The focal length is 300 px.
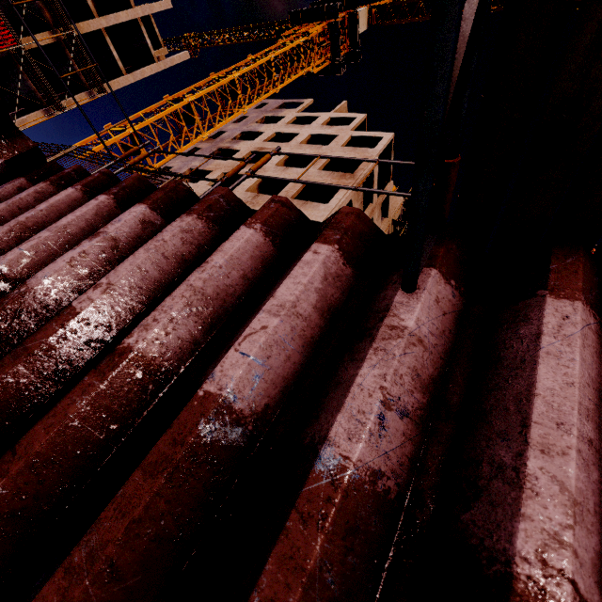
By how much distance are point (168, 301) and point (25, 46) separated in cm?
3391

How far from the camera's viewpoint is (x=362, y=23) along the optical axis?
3672 cm

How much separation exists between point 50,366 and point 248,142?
103 ft

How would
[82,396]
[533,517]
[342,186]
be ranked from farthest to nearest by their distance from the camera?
1. [342,186]
2. [82,396]
3. [533,517]

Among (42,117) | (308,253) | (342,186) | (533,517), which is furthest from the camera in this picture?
(42,117)

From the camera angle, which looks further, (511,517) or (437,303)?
(437,303)

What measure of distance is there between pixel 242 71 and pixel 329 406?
29060 millimetres

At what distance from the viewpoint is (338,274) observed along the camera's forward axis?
1.49 m

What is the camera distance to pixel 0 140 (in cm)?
305

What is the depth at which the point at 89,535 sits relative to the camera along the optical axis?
862 millimetres

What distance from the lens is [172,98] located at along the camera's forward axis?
21.4 m

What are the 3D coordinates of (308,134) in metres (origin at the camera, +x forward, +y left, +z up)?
(27.41, -0.73, 15.20)

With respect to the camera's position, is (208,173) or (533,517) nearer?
(533,517)

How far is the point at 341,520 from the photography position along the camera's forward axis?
80cm

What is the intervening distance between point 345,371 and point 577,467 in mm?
669

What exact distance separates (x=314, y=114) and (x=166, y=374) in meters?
35.1

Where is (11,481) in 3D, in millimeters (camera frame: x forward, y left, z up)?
(1018, 978, -609)

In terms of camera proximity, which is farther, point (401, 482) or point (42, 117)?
point (42, 117)

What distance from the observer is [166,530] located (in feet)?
2.94

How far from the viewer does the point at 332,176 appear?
70.5ft

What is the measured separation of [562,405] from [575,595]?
44 centimetres

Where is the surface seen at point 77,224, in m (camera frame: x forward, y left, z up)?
(2.25, 1.67, 0.57)

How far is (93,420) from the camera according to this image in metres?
1.16
